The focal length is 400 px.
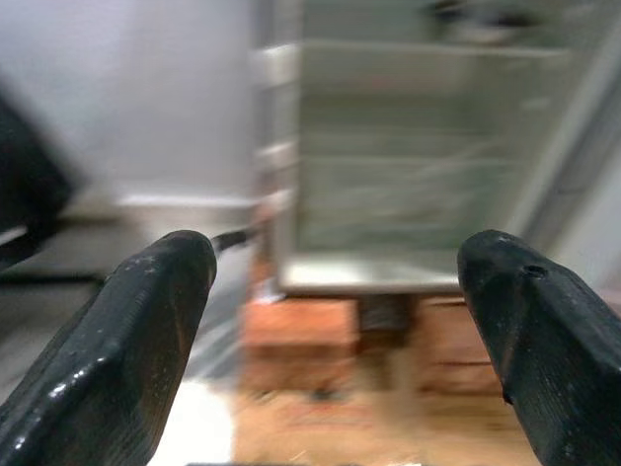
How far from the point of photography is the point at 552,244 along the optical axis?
0.617 m

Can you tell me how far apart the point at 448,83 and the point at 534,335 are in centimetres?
86.7

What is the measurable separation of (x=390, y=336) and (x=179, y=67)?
2.539 ft

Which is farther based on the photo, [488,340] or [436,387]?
[436,387]

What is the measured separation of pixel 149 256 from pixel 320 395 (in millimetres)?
833

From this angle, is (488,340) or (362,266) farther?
(362,266)

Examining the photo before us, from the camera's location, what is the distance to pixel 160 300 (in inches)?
2.66

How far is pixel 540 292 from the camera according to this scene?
0.226 ft

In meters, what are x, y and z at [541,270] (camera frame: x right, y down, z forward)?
(0.043, 0.007, 0.074)

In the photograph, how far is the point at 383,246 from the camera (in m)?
0.821

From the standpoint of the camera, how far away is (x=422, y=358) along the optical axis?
2.699ft

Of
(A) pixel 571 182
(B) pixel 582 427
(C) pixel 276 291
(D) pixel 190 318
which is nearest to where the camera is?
(B) pixel 582 427

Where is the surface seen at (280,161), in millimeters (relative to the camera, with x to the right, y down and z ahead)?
(-41, -97, 547)

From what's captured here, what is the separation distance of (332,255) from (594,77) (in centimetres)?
50.0

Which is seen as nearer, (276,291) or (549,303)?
(549,303)

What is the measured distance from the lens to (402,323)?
940mm

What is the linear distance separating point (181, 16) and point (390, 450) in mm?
966

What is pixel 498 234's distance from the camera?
0.319ft

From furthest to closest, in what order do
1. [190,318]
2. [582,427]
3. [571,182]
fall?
[571,182] → [190,318] → [582,427]

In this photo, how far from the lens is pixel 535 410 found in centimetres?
7.1

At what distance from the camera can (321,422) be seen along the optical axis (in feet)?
2.628

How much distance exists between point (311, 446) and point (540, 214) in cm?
58.4

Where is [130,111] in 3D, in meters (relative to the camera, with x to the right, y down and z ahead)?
(-0.426, -0.289, 0.946)
